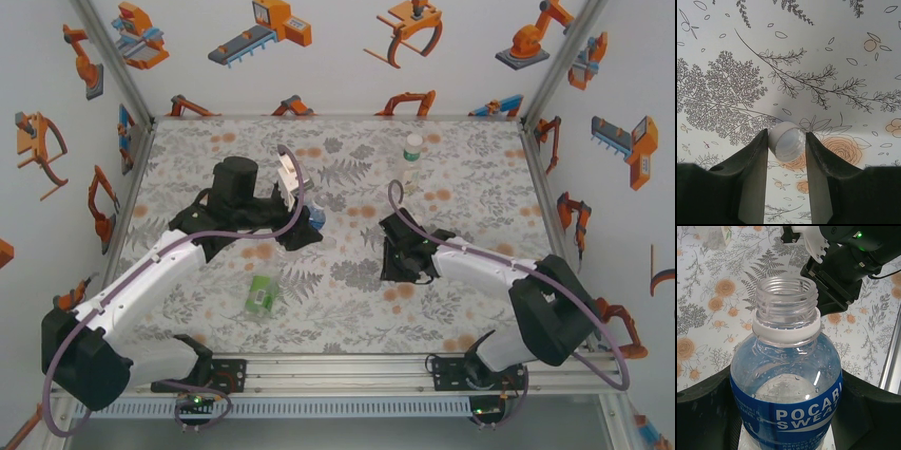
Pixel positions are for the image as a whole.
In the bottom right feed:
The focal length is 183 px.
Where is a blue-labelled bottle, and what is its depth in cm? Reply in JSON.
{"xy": [785, 380], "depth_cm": 10.0}
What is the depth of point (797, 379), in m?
0.100
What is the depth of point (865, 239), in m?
0.178
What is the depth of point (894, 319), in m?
0.413
